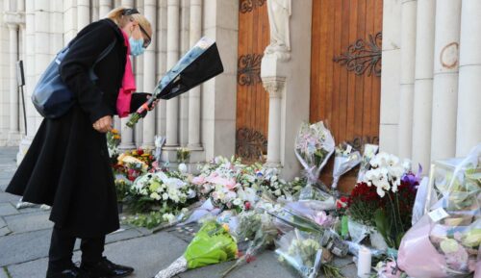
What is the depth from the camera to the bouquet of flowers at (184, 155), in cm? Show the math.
Opposite edges: (183, 147), (183, 162)
Real size across the view ≈ 20.6 cm
Size in the image = 162 - 147 = 15 px
Focal length ≈ 400 px
Depth = focal length × real size / size in the image = 400 × 20.6 / 15 = 549.3 cm
